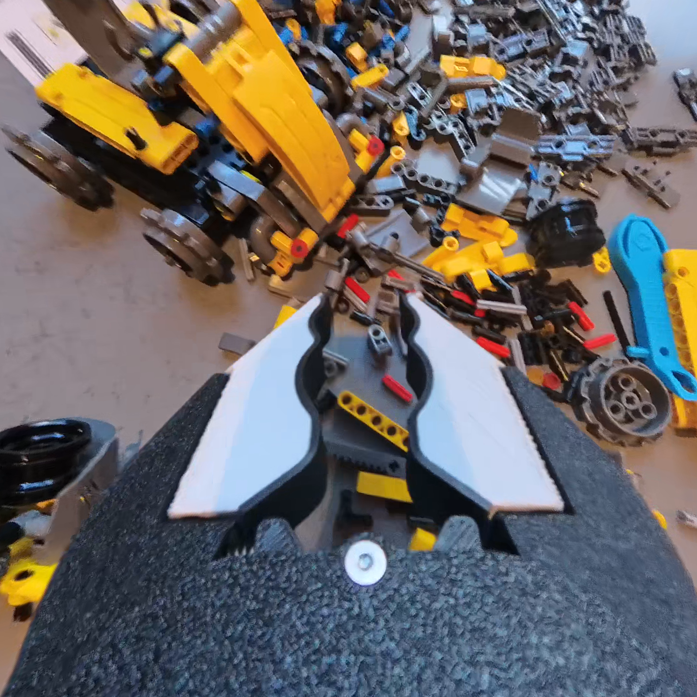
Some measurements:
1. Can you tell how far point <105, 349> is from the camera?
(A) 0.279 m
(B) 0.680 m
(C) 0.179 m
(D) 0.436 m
C
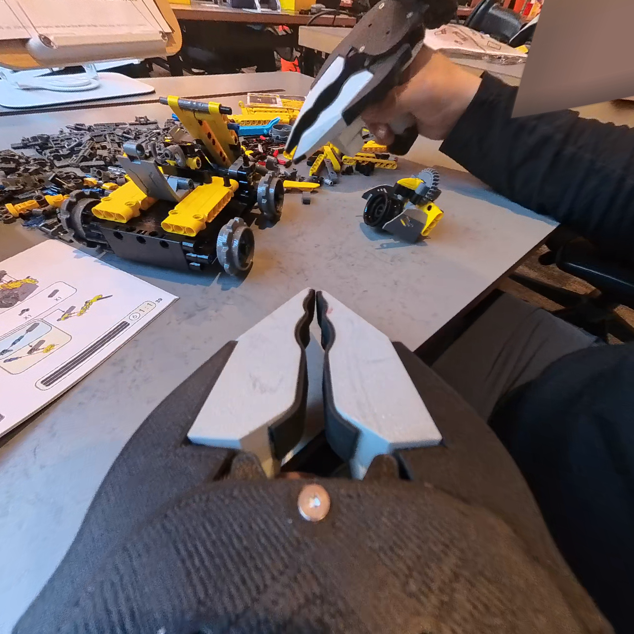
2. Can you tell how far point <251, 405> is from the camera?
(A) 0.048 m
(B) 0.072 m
B
